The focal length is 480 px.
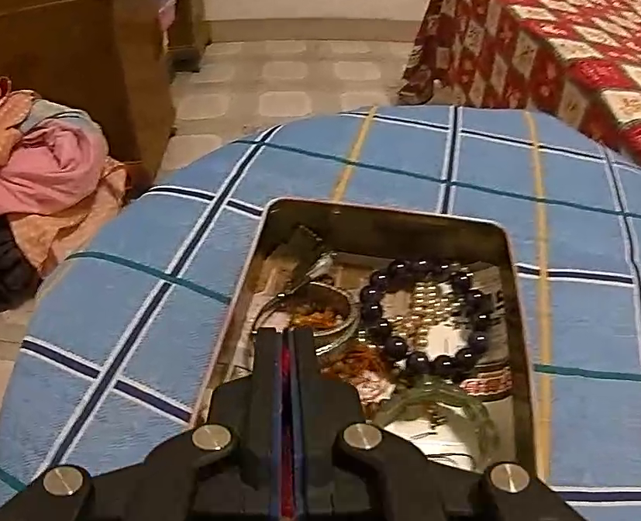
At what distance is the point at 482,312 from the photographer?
26.8 centimetres

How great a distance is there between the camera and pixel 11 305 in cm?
96.0

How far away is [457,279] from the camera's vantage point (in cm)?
28.0

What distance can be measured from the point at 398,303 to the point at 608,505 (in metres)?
0.177

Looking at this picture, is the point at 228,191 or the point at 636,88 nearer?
the point at 228,191

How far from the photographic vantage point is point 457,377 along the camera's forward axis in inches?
9.82

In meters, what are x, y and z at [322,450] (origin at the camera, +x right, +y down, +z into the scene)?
(0.001, 0.035, 0.082)

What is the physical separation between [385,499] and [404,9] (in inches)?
92.04

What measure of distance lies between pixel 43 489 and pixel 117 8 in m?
1.113

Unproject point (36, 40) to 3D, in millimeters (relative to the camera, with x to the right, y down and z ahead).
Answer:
(-675, -517, 902)

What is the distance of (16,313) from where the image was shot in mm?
953

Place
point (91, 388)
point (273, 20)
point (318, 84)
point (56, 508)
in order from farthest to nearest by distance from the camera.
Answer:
point (273, 20) → point (318, 84) → point (91, 388) → point (56, 508)

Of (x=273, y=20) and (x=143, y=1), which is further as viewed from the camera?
(x=273, y=20)

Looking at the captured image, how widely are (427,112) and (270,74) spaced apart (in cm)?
155.0

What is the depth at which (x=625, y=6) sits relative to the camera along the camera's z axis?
98.2 cm

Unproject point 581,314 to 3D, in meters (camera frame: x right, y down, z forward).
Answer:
(0.173, 0.038, 0.282)

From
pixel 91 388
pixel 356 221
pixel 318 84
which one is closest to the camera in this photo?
pixel 91 388

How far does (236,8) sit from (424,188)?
6.661 feet

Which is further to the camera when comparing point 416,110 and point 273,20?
point 273,20

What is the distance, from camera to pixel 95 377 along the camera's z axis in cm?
23.2

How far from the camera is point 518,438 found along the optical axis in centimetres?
20.4

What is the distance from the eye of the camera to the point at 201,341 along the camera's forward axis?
25.7 centimetres

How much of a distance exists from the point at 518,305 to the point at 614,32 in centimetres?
87.3
